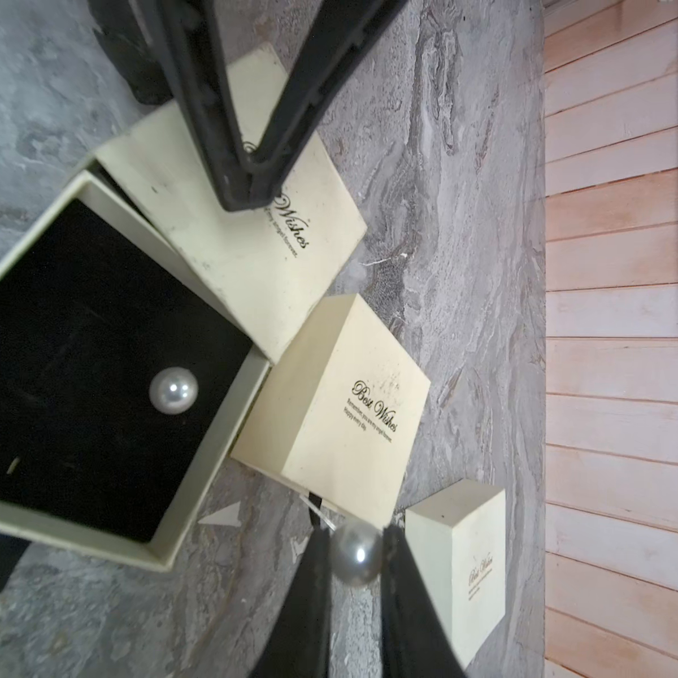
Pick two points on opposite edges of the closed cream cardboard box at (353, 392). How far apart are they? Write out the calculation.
Physical size ≈ 7.9 cm
Endpoints: (306, 491), (386, 327)
Size in the image = sqrt((386 - 306)^2 + (491 - 327)^2) = 182 px
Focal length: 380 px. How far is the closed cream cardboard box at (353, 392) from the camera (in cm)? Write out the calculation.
Depth = focal length * physical size / size in the image = 380 * 7.9 / 182 = 16.5 cm
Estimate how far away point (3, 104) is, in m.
0.109
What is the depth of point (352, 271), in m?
0.223
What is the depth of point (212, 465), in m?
0.129
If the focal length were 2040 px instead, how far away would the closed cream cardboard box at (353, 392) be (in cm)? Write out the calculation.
Depth = focal length * physical size / size in the image = 2040 * 7.9 / 182 = 88.5 cm
